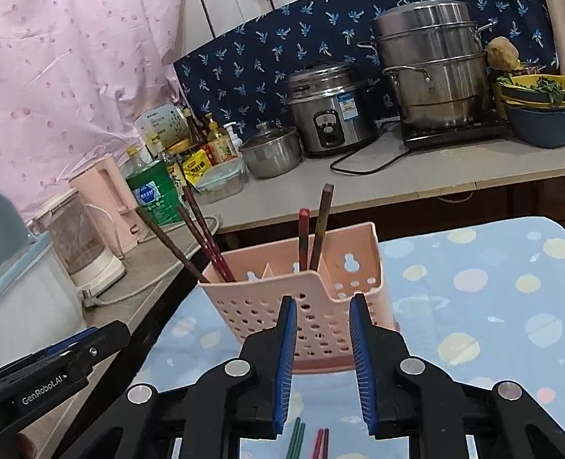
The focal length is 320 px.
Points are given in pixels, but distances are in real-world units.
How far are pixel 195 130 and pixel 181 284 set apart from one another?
27.19 inches

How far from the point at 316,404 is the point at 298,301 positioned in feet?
0.405

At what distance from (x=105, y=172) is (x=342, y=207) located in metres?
0.576

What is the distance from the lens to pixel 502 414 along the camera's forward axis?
5.1 centimetres

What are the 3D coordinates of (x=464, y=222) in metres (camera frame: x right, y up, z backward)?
(0.430, 0.016, -0.680)

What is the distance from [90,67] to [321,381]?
3.663ft

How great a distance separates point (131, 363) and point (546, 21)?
1.429 metres

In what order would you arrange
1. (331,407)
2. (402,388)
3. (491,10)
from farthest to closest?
(491,10) → (331,407) → (402,388)

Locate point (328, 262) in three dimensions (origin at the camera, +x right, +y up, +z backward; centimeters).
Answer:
(4.9, -3.5, -34.3)

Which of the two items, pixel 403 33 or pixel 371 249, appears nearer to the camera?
pixel 371 249

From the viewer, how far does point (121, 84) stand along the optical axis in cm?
97.4

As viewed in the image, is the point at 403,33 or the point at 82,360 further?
the point at 403,33

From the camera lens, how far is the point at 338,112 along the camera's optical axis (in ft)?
2.776

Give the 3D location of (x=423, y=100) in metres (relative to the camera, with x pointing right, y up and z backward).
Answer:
(0.334, 0.314, -0.680)

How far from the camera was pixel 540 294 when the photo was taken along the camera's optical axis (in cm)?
29.1

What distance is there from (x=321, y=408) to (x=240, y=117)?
3.952 ft

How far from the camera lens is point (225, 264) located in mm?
376

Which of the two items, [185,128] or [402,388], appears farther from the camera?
[185,128]

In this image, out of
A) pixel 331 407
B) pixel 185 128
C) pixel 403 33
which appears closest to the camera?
pixel 331 407

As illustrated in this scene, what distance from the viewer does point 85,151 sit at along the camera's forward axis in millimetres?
830

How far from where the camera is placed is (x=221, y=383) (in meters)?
0.073

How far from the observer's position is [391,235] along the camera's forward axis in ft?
2.446

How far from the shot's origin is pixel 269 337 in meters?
0.097
